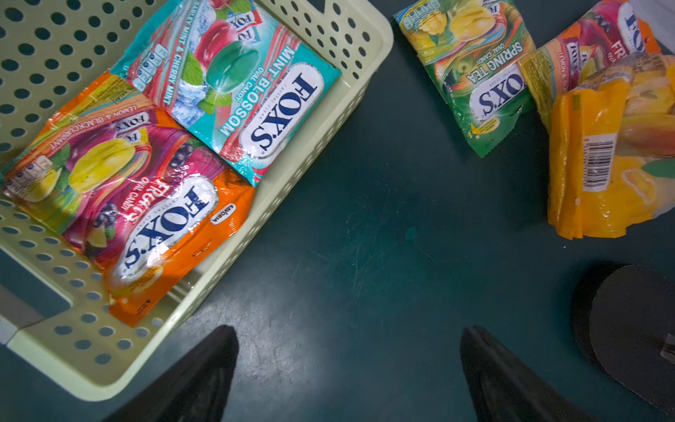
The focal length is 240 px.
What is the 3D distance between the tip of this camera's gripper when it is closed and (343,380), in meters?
0.18

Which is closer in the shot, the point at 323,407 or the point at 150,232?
the point at 150,232

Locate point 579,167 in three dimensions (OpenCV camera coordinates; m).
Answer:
(0.224, -0.034, 0.225)

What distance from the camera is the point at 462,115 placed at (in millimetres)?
253

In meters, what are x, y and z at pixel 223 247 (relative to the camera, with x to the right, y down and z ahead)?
(-0.117, 0.037, 0.229)

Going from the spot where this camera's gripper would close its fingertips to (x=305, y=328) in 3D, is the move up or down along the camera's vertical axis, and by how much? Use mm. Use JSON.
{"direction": "down", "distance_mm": 64}

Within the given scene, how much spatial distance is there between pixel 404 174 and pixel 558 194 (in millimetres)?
161

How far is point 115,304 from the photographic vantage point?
182mm

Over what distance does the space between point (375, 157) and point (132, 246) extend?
232 mm

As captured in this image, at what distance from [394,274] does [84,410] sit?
304 mm

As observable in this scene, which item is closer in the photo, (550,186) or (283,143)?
(283,143)

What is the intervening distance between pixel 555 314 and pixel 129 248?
0.43m

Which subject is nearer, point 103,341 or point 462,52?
point 103,341

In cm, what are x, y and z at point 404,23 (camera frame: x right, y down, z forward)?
(6.4, -18.2, 25.2)

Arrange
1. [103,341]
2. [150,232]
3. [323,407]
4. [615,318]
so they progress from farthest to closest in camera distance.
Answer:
1. [615,318]
2. [323,407]
3. [150,232]
4. [103,341]

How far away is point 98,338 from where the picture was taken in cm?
15.9

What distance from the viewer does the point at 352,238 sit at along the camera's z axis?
0.812 feet

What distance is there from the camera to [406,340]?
0.25 m

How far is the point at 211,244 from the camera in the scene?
0.712ft

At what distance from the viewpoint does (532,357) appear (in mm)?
263

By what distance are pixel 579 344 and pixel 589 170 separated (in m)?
0.19

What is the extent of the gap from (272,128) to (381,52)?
0.11 m

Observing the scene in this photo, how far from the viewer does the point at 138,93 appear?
0.707 feet

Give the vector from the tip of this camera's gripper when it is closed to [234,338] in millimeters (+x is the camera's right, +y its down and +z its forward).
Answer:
(-42, -4, -5)

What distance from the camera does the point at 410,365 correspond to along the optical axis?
246mm

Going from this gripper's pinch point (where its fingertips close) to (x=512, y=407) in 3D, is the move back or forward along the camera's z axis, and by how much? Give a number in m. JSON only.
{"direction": "back", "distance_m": 0.033}

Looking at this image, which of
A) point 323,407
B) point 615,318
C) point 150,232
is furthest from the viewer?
point 615,318
